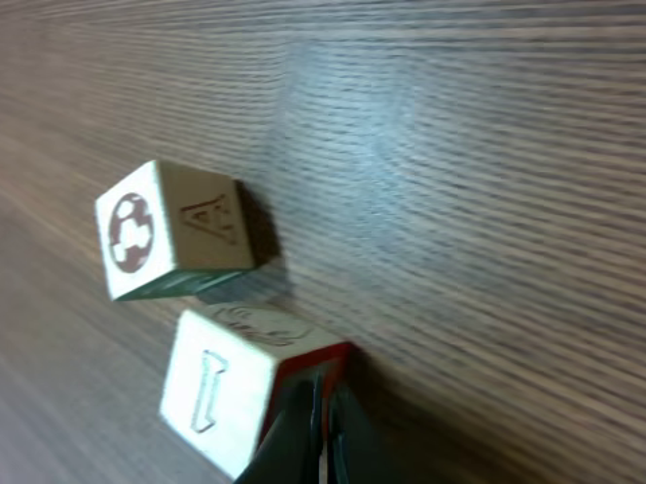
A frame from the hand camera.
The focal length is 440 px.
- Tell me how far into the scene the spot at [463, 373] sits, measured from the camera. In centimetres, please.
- About 9.7 centimetres.
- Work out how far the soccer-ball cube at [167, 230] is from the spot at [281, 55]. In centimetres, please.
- About 6.3 centimetres.
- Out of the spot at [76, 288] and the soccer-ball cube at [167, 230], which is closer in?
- The soccer-ball cube at [167, 230].
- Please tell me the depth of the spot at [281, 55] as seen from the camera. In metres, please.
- About 0.131 metres.
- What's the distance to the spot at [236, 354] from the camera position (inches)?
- About 3.7 inches.
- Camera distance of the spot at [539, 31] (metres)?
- About 0.092 metres.
